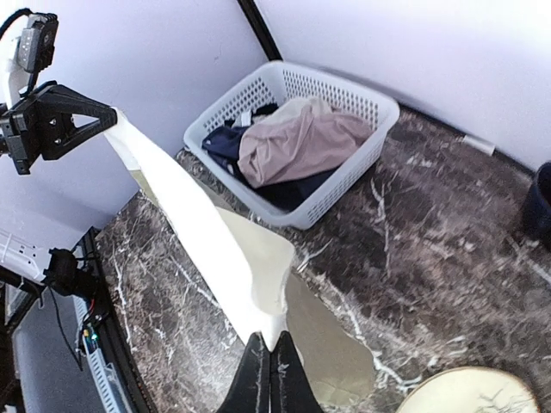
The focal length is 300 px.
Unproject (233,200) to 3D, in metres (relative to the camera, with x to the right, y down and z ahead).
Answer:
(-0.065, -0.012, 0.567)

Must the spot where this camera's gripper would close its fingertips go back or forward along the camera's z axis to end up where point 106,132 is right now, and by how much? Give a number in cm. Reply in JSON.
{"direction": "forward", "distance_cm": 16.4}

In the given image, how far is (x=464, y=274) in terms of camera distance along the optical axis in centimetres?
33.0

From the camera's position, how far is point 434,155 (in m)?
0.440

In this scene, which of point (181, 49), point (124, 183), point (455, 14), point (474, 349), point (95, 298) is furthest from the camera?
point (124, 183)

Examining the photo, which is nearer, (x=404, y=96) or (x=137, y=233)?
(x=404, y=96)

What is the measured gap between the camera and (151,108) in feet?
2.262

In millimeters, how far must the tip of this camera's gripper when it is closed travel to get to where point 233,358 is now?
358

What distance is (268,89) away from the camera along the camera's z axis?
0.613m

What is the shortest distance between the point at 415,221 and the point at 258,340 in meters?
0.382

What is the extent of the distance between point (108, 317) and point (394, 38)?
0.788m

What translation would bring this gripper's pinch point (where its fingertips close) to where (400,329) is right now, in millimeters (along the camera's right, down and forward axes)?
(172, 107, 240)

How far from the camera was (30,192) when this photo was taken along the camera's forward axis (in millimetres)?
588

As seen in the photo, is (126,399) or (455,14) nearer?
(455,14)

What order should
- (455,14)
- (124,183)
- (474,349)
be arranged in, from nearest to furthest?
1. (474,349)
2. (455,14)
3. (124,183)

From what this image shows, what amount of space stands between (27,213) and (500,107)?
1.054 meters

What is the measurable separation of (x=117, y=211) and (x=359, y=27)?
76.8 cm

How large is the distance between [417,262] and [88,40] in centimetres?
76.7

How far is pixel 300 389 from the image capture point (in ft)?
0.215

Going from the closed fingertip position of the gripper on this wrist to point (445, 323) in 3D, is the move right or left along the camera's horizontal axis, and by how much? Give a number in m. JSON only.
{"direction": "right", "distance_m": 0.228}

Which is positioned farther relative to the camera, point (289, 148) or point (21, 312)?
point (21, 312)

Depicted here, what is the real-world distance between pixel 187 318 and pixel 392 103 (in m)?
0.479

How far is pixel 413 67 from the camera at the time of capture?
1.469 feet

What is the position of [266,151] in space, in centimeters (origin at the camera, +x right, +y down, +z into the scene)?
(-0.2, -9.0, 47.6)

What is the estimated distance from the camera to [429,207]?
0.400m

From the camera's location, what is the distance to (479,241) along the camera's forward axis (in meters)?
0.340

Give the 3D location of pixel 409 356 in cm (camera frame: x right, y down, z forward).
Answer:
(17.9, 19.0, 31.0)
